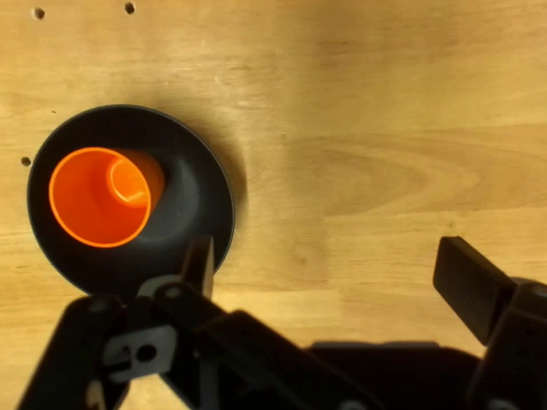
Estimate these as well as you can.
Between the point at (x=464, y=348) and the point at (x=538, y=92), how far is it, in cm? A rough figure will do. 26 cm
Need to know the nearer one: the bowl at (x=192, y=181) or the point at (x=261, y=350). the point at (x=261, y=350)
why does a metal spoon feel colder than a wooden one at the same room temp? Metal conducts heat away from your hand faster than wood does.
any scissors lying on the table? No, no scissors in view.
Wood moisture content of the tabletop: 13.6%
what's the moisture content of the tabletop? 13.6%
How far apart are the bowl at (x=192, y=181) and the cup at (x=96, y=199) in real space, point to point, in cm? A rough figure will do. 9 cm
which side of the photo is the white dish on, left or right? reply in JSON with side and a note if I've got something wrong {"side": "left", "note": "the dish is black, not white"}
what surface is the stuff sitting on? A light wooden tabletop.
